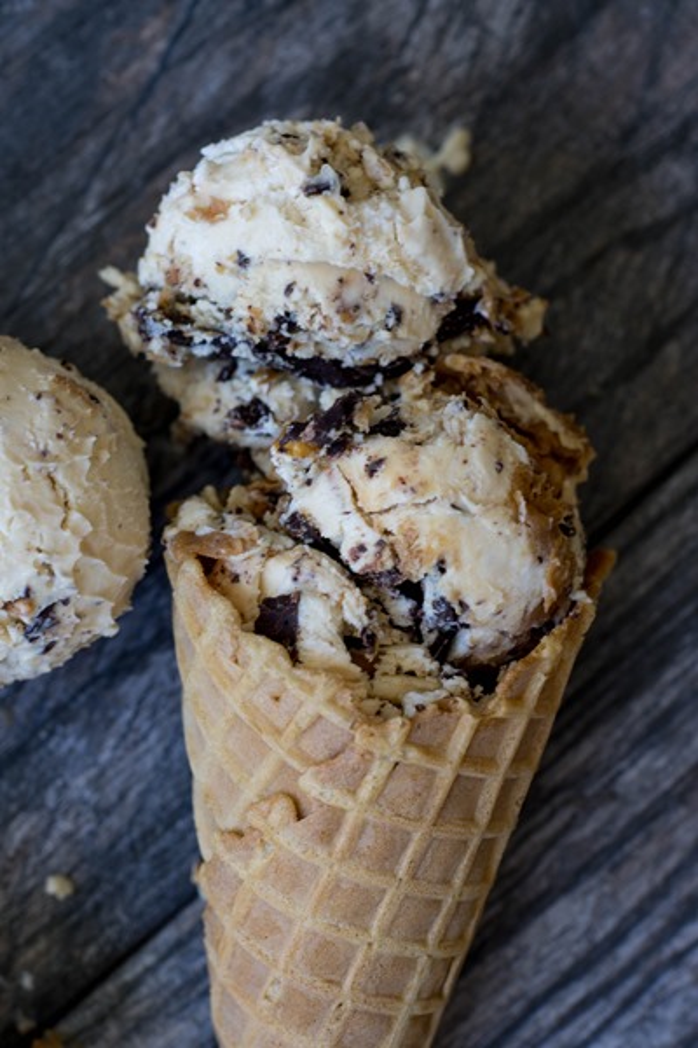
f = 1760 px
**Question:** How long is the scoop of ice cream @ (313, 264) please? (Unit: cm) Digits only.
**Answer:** 6.5

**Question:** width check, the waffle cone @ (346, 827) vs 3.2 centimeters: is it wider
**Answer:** Yes

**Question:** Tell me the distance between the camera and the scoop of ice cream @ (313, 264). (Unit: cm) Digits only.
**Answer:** 26.1

